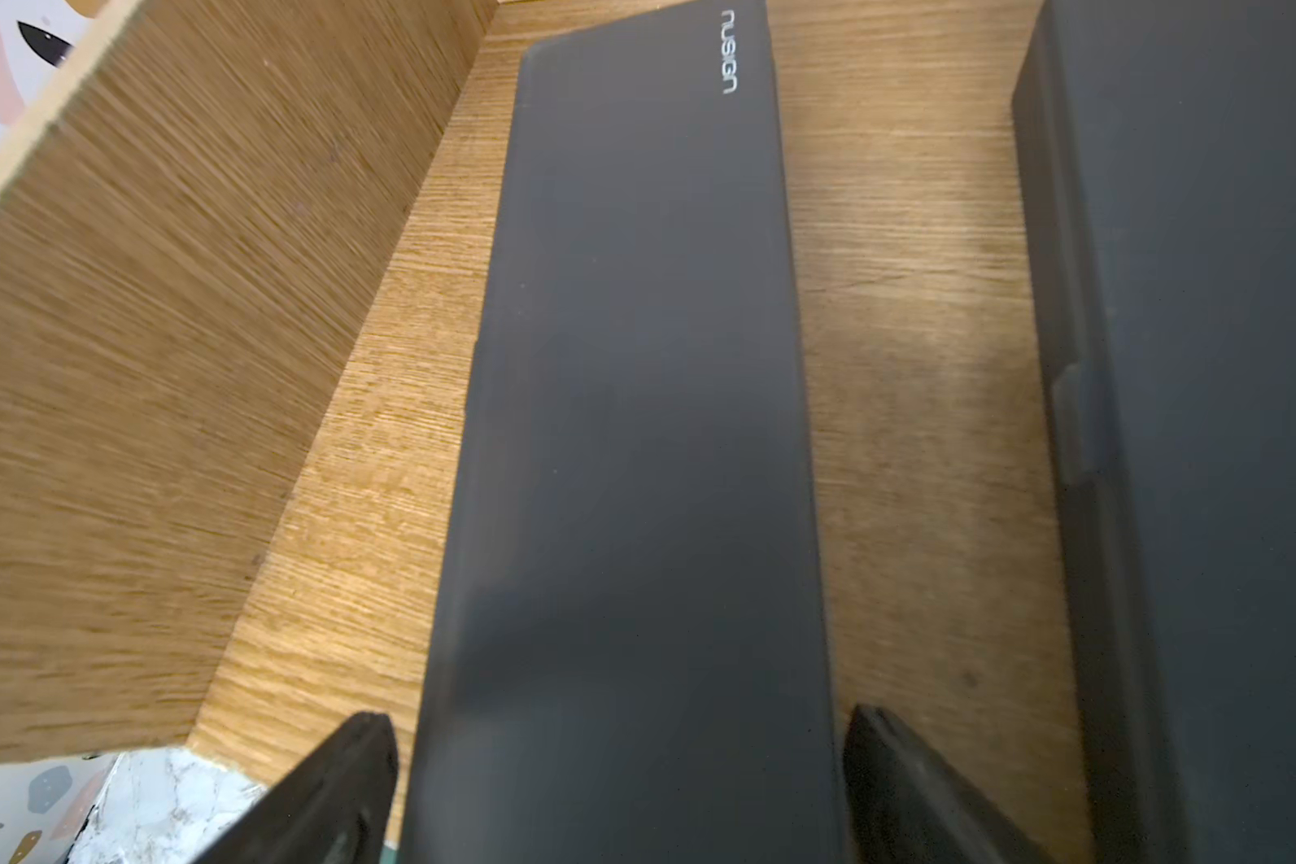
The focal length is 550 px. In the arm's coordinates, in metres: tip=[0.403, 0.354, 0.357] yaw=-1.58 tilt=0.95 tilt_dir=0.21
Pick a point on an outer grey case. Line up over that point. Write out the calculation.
Outer grey case: pixel (627, 780)
Going straight down, the gripper lands at: (627, 740)
Offset right in the picture ≈ 0.004 m
Offset up in the picture ≈ -0.004 m
Picture right, in the arm's axes = (cos(yaw), sin(yaw)) = (cos(-1.58), sin(-1.58)) = (-0.009, -1.000)
Picture up, in the arm's axes = (-sin(yaw), cos(yaw)) = (1.000, -0.009)
Move = offset right × picture right + offset up × picture up = 0.004 × (-0.009, -1.000) + (-0.004) × (1.000, -0.009) = (-0.004, -0.004) m
Goal = tip + move = (0.403, 0.354) + (-0.004, -0.004) = (0.399, 0.350) m
Distance to move = √((-0.004)² + (-0.004)²) = 0.006 m
Already lined up (within 0.02 m)? 0.006 < 0.02, so yes
